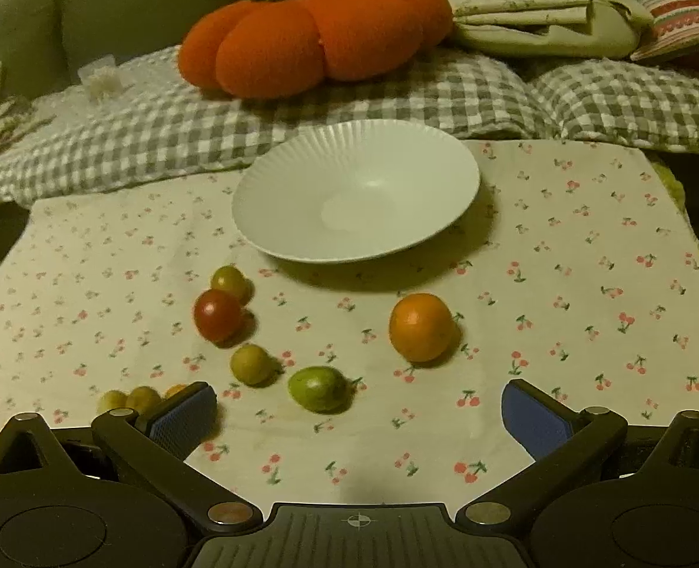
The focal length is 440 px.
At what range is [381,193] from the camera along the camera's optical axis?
401 millimetres

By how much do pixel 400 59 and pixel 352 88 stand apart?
0.068 m

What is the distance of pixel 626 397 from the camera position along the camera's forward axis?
0.224m

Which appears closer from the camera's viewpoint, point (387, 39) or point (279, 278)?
point (279, 278)

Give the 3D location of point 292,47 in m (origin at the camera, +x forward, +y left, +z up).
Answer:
(0.411, 0.061, 0.247)

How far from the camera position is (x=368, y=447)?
23.9 cm

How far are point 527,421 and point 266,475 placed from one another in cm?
17.7

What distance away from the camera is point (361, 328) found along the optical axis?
302 millimetres

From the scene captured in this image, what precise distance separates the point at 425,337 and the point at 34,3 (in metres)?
1.413

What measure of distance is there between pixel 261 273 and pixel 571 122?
354mm

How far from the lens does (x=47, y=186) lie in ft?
1.734

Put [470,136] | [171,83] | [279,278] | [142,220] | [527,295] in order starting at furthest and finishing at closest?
[171,83]
[142,220]
[470,136]
[279,278]
[527,295]

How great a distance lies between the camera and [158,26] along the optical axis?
0.846m

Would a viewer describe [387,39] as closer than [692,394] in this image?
No

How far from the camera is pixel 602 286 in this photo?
0.287m

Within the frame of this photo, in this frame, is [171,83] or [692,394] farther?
[171,83]

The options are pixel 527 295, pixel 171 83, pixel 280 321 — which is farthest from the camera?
pixel 171 83

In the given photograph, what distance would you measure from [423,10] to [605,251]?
34.3 cm

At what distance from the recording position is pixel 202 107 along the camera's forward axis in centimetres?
50.0

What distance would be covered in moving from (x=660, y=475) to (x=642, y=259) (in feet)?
0.980

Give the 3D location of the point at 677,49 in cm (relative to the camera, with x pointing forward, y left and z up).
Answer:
(40.4, -43.9, 31.6)

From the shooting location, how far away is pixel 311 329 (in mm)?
308

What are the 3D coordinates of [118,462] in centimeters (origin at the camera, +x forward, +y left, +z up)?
(7.1, 4.5, -3.4)
